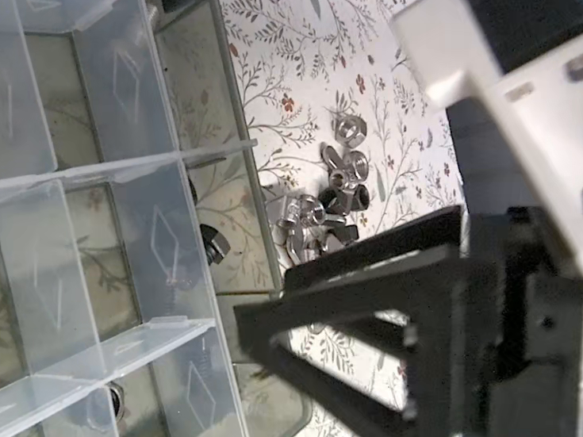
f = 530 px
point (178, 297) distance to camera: 0.250m.
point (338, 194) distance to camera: 0.424m.
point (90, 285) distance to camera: 0.252m.
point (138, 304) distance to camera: 0.273m.
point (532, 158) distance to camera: 0.154m.
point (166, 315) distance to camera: 0.256m.
